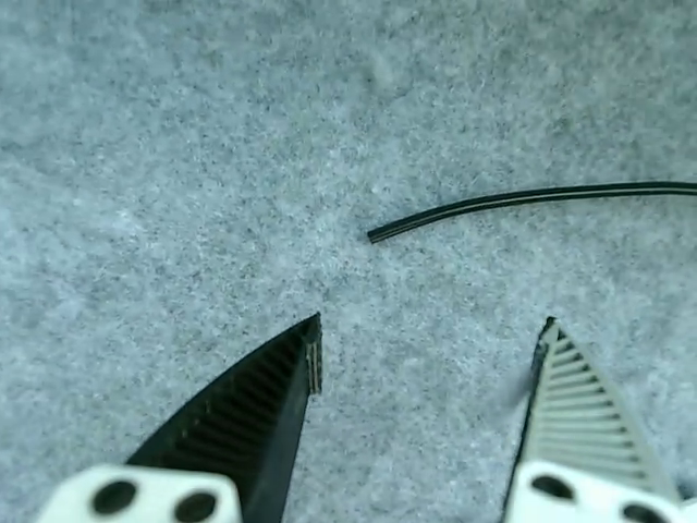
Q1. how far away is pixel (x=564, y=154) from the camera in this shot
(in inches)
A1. 5.7 inches, roughly.

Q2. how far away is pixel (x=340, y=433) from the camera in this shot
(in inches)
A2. 6.6 inches, roughly.

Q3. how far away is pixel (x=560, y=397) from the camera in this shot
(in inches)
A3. 3.9 inches, roughly.

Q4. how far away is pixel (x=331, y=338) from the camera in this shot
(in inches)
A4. 6.2 inches, roughly.

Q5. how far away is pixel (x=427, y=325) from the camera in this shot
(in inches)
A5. 6.2 inches, roughly.

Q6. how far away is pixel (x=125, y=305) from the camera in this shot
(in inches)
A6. 5.9 inches, roughly.

